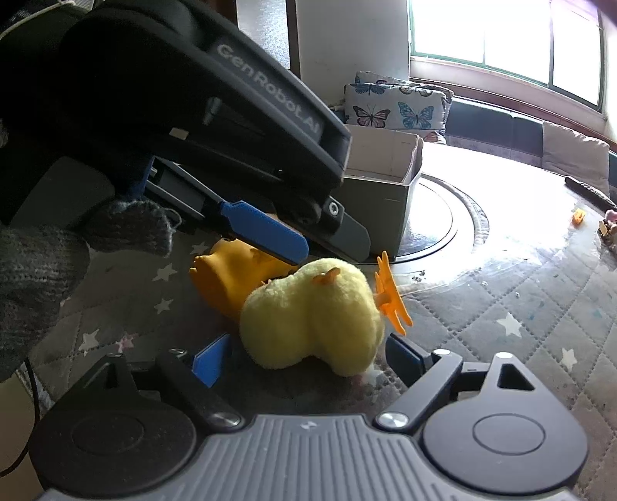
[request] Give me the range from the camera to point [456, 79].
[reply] I'd say 1.68 meters.
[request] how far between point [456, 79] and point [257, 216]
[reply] I'd say 2.40 meters.
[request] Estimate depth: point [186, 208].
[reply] Roughly 0.13 meters from the viewpoint.
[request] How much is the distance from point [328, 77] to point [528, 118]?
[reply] Roughly 1.43 meters.
